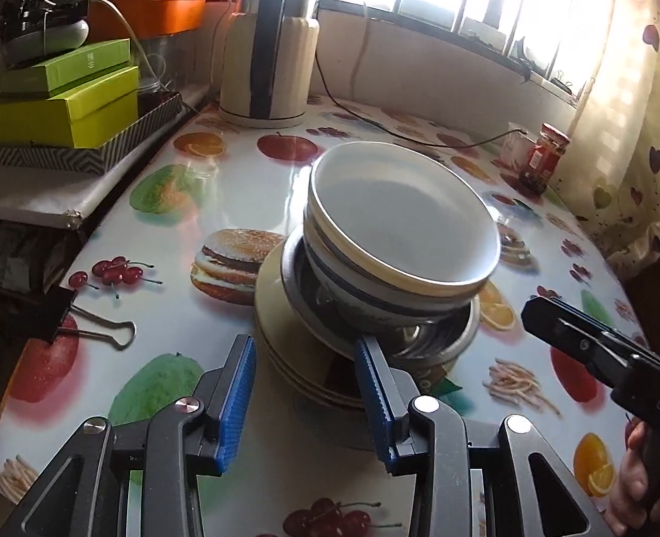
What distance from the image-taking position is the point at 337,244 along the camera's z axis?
13.2cm

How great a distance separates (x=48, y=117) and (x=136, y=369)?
1.099ft

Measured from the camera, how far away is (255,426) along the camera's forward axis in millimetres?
169

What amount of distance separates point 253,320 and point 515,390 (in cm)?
22.1

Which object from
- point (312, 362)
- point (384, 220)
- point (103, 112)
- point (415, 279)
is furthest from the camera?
point (103, 112)

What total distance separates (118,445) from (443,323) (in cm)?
17.4

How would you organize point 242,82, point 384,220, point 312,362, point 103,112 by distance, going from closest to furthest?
point 312,362, point 384,220, point 103,112, point 242,82

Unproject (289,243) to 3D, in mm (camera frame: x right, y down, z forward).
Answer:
(-24, -15, 188)

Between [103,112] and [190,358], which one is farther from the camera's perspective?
[103,112]

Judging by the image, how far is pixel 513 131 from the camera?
522 millimetres

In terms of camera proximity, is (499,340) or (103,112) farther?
(103,112)

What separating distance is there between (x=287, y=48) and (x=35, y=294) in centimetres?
63.2

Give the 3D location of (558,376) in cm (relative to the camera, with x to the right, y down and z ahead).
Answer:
(22.4, 10.4, 23.6)

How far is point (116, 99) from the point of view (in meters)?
0.313

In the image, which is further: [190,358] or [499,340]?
[499,340]

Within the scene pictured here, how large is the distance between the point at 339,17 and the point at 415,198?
55.3 cm

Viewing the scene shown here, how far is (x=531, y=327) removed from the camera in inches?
5.20

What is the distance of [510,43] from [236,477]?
2.872 feet

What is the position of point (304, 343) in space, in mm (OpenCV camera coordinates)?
(-14, 43, 178)

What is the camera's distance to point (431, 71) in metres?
0.579

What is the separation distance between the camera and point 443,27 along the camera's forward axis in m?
0.517

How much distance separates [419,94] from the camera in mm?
620

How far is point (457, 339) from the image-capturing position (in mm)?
166
